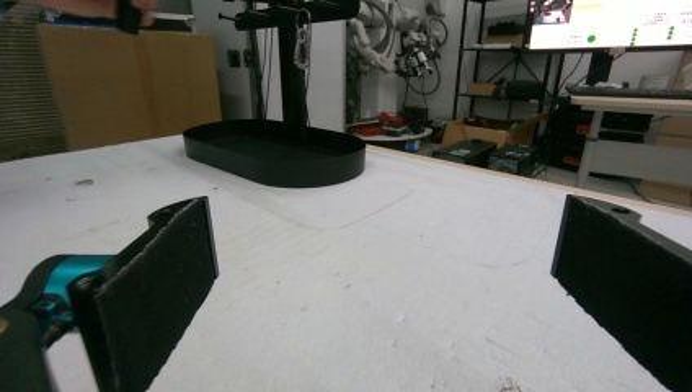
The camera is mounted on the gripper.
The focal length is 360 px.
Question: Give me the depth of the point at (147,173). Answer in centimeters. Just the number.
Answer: 43.0

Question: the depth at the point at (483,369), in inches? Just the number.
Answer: 6.3

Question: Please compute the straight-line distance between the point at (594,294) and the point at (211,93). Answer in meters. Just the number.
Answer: 2.204

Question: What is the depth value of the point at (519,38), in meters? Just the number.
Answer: 2.737

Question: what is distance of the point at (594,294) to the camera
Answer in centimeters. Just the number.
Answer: 7.8

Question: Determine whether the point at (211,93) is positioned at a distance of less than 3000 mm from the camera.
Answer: Yes

